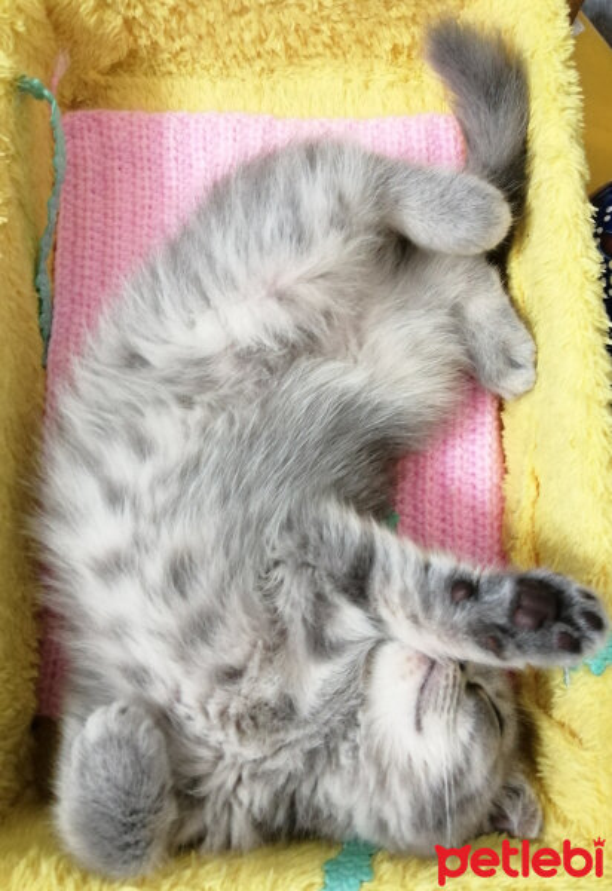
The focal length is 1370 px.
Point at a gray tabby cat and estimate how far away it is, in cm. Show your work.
Location: (288, 511)
Edge pixels: (235, 844), (443, 24)
Apparent size = sqrt((443 - 235)^2 + (844 - 24)^2) = 846 px
Real size: about 36.0 cm
Depth = focal length * real size / apparent size = 1370 * 36.0 / 846 = 58.3 cm
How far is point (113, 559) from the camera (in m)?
0.584
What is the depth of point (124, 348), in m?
0.638
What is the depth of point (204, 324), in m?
0.630
